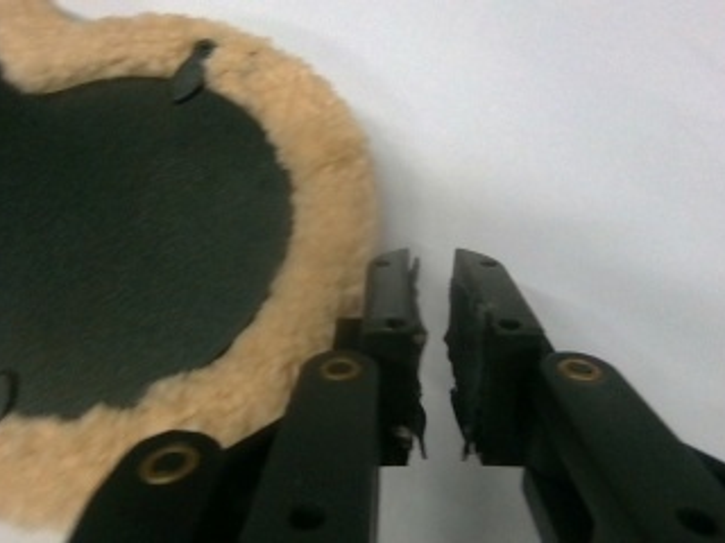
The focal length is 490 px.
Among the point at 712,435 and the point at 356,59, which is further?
the point at 356,59

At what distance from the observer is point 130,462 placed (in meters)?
0.056

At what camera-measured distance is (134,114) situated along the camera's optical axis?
0.130 meters

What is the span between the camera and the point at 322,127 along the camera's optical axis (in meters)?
0.120

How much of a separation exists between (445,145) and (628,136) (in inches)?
2.34

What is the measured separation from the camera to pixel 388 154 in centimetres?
15.4

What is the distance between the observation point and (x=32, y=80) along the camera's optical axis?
134 millimetres

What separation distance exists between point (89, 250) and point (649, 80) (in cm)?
17.8

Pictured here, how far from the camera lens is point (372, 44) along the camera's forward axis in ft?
0.566

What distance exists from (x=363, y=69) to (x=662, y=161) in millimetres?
102

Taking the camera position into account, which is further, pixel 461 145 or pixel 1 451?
pixel 461 145

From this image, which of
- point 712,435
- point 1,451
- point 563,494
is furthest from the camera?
point 712,435

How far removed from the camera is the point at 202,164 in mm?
123

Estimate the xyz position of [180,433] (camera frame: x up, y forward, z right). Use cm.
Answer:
(-1.9, 6.0, -2.2)

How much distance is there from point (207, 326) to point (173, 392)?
0.015 m

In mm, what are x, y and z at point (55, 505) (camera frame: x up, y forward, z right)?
(-43, 92, -56)

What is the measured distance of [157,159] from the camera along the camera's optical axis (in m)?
0.125

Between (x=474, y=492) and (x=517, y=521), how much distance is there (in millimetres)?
11

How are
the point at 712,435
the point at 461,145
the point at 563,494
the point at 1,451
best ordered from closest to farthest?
1. the point at 563,494
2. the point at 1,451
3. the point at 712,435
4. the point at 461,145

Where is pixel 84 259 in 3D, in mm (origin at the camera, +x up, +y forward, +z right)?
(3, 115, -63)

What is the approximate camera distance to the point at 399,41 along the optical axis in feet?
0.566

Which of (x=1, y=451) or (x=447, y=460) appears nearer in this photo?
(x=1, y=451)

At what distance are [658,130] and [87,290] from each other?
0.559 ft
